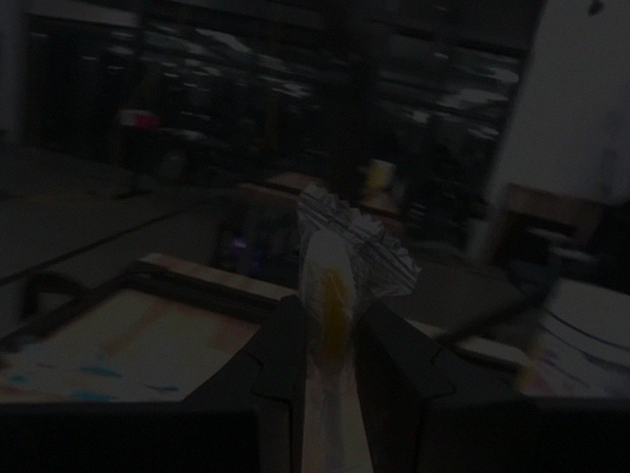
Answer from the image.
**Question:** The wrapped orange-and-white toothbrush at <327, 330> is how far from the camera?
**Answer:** Approximately 0.10m.

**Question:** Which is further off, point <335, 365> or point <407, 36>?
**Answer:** Point <407, 36>.

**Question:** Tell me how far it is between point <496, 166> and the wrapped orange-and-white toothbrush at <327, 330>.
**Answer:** Approximately 5.27m.

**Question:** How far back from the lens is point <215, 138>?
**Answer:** Approximately 4.68m.

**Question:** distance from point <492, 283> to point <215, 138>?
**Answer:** Approximately 3.31m.

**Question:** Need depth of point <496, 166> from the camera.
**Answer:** Approximately 4.89m.

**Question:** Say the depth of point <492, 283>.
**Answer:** Approximately 4.41m.

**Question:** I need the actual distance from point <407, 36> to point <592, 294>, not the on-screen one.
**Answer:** Approximately 4.83m.

